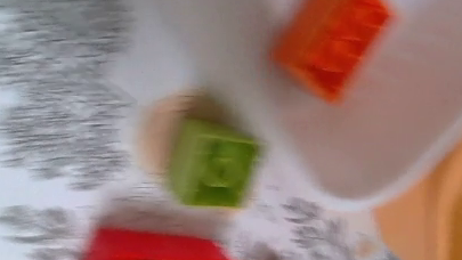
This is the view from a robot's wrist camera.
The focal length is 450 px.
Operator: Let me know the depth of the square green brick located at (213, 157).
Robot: 17.8cm
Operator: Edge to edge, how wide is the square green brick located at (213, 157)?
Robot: 3.5cm
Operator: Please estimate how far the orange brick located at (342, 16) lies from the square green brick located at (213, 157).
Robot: 7.8cm
